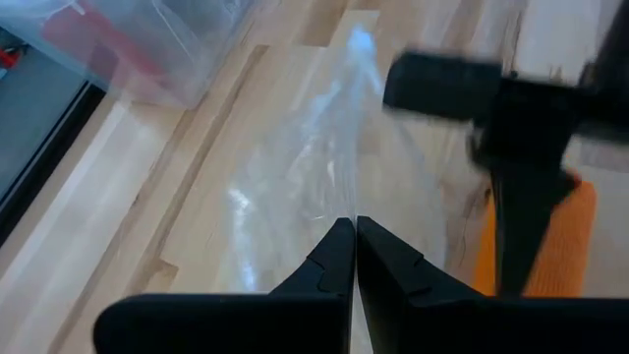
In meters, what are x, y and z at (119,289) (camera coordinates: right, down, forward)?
(-0.171, 0.095, 0.272)

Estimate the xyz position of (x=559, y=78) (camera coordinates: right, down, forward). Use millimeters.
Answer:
(183, -77, 238)

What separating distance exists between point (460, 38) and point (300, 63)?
151 millimetres

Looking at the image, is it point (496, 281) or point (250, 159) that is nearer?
point (496, 281)

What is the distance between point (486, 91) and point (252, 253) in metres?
0.204

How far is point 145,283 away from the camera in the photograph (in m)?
0.267

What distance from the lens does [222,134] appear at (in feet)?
1.031

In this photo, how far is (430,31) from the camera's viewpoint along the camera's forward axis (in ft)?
0.956

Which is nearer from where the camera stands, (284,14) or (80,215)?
(80,215)

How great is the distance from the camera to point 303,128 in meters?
0.288

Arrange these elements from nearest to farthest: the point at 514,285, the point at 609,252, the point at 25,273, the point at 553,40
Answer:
the point at 514,285
the point at 609,252
the point at 553,40
the point at 25,273

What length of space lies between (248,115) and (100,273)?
0.198m

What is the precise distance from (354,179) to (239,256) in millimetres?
110

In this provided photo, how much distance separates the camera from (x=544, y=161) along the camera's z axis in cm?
10.6

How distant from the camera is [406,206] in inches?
9.17

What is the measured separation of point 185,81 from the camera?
329 millimetres

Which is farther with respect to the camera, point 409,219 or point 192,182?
point 192,182

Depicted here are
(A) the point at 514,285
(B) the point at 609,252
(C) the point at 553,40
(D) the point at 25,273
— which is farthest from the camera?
(D) the point at 25,273

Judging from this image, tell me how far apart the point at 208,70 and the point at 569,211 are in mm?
345

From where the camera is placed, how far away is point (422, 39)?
290 millimetres

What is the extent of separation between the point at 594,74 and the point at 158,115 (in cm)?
36.8

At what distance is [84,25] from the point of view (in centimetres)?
25.9

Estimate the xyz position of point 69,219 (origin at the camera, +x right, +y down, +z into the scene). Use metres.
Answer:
(-0.255, 0.041, 0.323)
